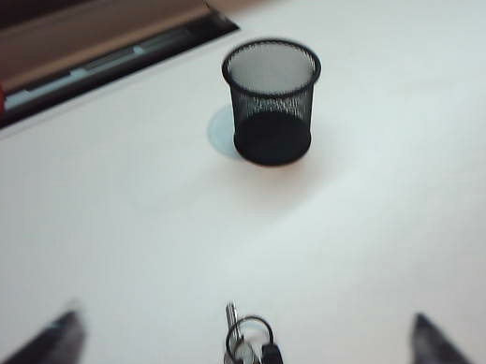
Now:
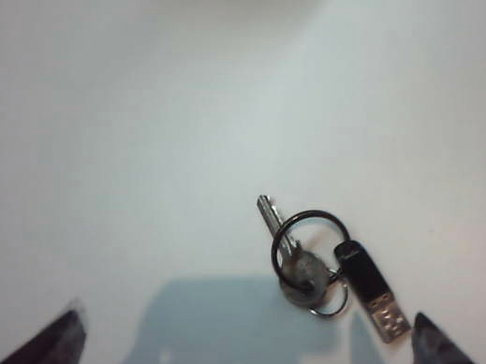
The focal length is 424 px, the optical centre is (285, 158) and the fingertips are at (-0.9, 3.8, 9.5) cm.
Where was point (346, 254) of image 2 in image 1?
[267, 351]
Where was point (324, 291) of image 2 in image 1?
out of view
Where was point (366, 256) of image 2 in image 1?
[279, 355]
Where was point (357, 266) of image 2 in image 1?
[272, 359]
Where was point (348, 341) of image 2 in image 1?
out of view
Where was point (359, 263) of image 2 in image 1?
[273, 358]
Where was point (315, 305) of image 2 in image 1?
out of view
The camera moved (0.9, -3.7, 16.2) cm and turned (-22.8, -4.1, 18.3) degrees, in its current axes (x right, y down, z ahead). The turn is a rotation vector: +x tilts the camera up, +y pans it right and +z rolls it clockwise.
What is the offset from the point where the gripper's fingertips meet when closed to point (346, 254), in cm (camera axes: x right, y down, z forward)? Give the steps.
Same point in image 1: (267, 351)
Lens distortion: small
Corrected for the turn = (267, 351) rotated by (22.8, 4.1, -18.3) degrees = (328, 165)
Shift in y = 165 - 254 = -89 px
Pixels from centre = 165 - 158 = 7 px
Depth = (focal length * move down - pixels from centre * move ahead) / shift = (424 * (-3.7) - 7 * 16.2) / (-89) = (-1568.8 - 113.4) / (-89) = -1682.2 / (-89) = 18.9 cm
Right of the camera = (x - centre x) * depth / focal length = (346 - 285) * 18.9 / 424 = 2.7 cm
Down from the camera = (y - centre y) * depth / focal length = (254 - 158) * 18.9 / 424 = 4.3 cm
Offset = (right, down, depth) - fingertips = (2.7, 4.3, 18.9) - (-0.9, 3.8, 9.5) = (3.6, 0.5, 9.4) cm
If I closed now, would that point be between the fingertips? no
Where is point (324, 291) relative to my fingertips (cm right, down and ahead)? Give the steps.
Same point in image 1: out of view, so can't triangulate
Depth ≈ 17.8 cm
Right of the camera = (x - centre x) * depth / focal length = (324 - 285) * 17.8 / 424 = 1.6 cm
Down from the camera = (y - centre y) * depth / focal length = (291 - 158) * 17.8 / 424 = 5.6 cm
Offset = (right, down, depth) - fingertips = (1.6, 5.6, 17.8) - (-0.9, 3.8, 9.5) = (2.5, 1.8, 8.3) cm
If I closed now, would that point be between the fingertips? no
